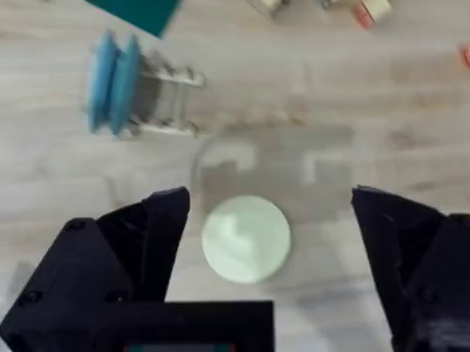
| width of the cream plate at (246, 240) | 0.118 m |
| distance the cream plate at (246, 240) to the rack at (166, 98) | 0.211 m |
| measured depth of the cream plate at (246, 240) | 0.470 m |
